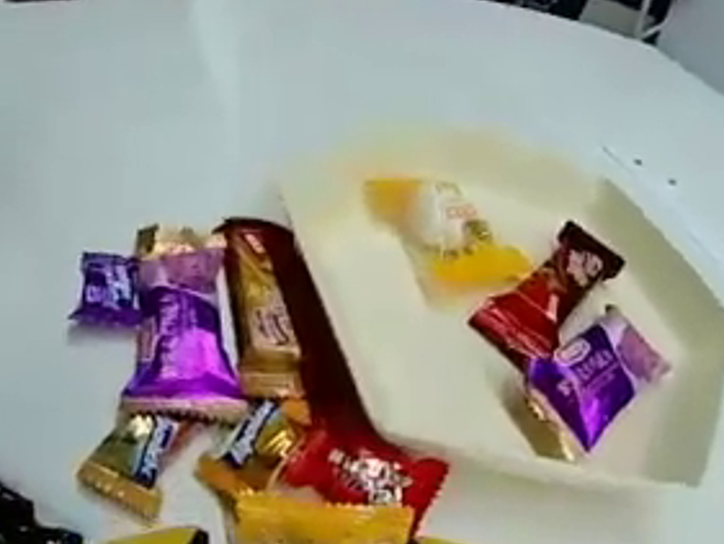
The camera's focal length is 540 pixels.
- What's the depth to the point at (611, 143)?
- It's about 16.9 in away.
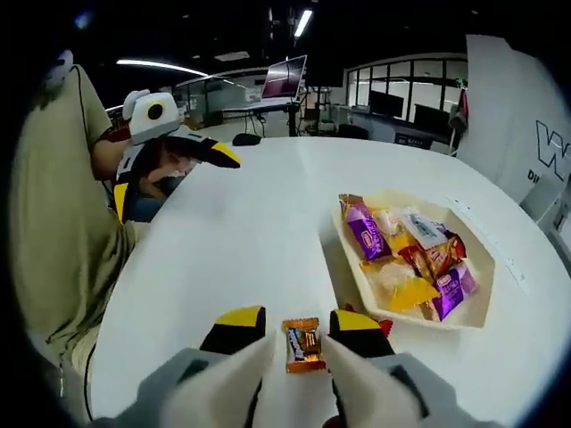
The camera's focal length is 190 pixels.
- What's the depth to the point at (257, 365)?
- It's about 2.5 in away.
